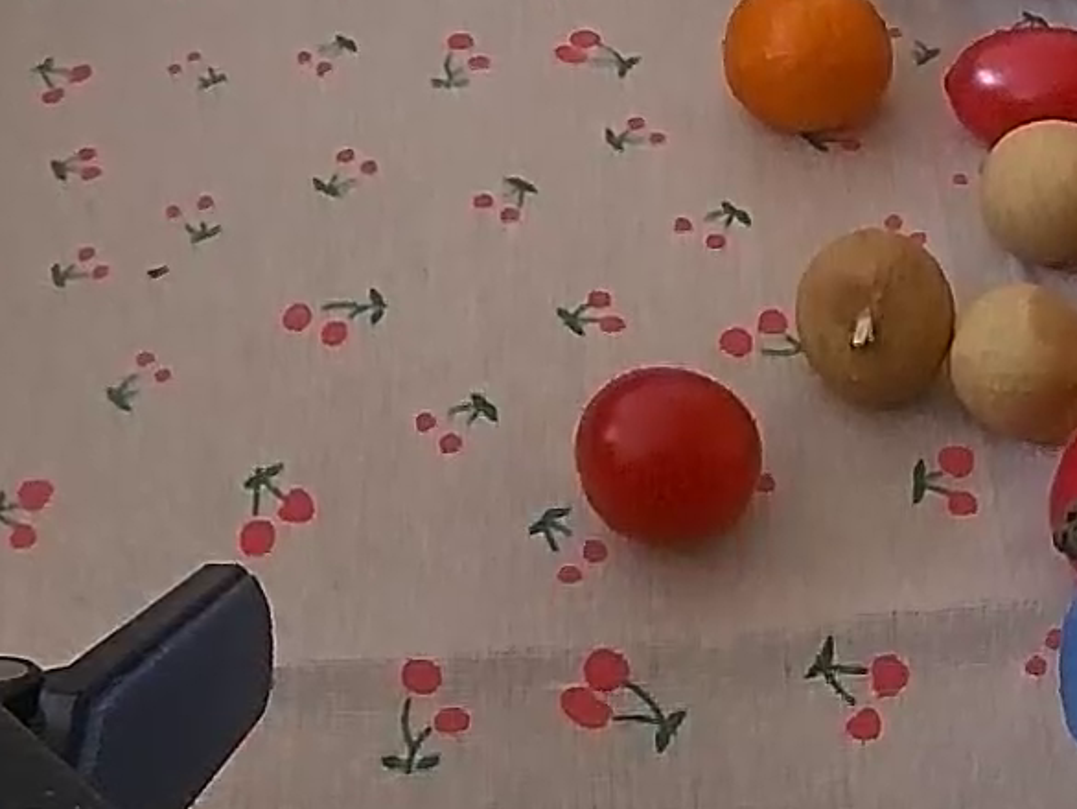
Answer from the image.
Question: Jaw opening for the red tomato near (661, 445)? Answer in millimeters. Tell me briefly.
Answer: The red tomato near (661, 445) measures 29 mm across.

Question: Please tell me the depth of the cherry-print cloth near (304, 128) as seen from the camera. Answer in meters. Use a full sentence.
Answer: The distance between the lens and the cherry-print cloth near (304, 128) is 0.291 m.

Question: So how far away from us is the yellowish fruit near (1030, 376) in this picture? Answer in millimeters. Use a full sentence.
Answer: The yellowish fruit near (1030, 376) is at a depth of 224 mm.

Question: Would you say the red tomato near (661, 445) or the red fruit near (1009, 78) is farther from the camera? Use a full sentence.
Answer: Between the red tomato near (661, 445) and the red fruit near (1009, 78), the one lying at greater depth is the red fruit.

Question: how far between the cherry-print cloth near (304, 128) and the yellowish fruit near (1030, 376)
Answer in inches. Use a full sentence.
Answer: Taking depth into account, the cherry-print cloth near (304, 128) and the yellowish fruit near (1030, 376) are 6.4 in apart.

